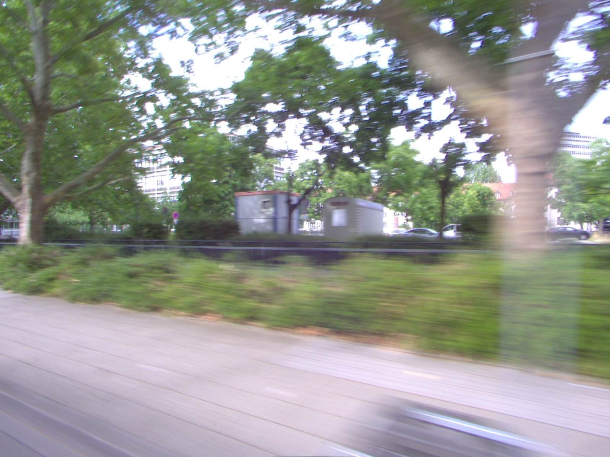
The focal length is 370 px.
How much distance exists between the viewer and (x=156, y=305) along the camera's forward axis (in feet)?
21.3

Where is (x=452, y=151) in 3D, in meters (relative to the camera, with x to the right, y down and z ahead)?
(7.36, -3.70, 18.63)

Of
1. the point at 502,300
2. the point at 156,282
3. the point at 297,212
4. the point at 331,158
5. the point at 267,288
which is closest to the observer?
the point at 502,300

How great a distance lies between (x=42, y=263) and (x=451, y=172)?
15432mm

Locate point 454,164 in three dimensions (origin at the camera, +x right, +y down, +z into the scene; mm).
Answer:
(6145, -2535, 15305)

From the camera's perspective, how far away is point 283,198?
21783 mm

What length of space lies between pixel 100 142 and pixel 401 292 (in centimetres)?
1032

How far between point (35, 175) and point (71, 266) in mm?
3594

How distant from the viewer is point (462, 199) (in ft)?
177

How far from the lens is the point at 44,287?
8.48 m

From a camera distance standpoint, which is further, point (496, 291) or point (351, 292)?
point (351, 292)

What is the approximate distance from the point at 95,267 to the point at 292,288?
524 cm

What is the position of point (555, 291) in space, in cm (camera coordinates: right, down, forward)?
(240, 58, 353)

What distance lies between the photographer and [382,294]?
4432 millimetres

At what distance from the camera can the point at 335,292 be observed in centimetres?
458

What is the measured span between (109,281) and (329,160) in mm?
15902

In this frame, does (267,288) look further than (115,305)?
No

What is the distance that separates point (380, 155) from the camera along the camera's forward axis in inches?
843

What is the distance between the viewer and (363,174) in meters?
21.1

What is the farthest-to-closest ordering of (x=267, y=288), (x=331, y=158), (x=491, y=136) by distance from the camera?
(x=331, y=158), (x=267, y=288), (x=491, y=136)

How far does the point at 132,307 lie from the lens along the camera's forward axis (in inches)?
262

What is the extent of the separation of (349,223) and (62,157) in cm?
1352

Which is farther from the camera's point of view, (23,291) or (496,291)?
(23,291)
